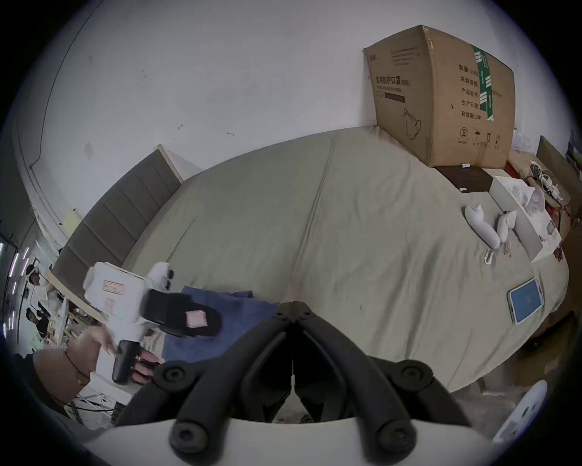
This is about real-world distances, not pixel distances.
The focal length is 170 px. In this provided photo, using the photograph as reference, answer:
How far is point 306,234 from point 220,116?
1.02 meters

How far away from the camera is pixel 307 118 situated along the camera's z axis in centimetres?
88.3

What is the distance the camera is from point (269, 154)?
35.08 inches

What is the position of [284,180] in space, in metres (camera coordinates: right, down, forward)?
(-0.025, -0.194, 0.614)

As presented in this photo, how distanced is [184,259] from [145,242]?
1.583 feet

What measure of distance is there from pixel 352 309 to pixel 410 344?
0.11m

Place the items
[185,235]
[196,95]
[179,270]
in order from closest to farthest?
1. [179,270]
2. [185,235]
3. [196,95]

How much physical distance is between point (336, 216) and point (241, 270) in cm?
26.1

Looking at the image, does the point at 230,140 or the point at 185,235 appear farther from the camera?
the point at 230,140

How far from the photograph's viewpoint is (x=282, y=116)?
88.4 cm

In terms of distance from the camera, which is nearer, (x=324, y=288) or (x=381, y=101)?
(x=324, y=288)

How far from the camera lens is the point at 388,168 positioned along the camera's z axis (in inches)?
19.24

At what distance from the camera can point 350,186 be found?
47.1 cm

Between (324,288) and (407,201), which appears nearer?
(324,288)

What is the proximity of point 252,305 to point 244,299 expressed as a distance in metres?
0.02

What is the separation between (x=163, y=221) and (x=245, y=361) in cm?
101.5

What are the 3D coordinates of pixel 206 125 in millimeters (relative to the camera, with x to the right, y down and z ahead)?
(-568, -725, 920)

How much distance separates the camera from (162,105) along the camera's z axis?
76.1 centimetres

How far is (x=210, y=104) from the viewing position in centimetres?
81.8

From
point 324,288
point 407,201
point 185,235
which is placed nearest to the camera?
point 324,288

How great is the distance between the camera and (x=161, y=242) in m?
0.63

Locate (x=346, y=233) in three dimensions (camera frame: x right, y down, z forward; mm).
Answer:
(120, 0, 363)

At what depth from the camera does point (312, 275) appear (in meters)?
0.32
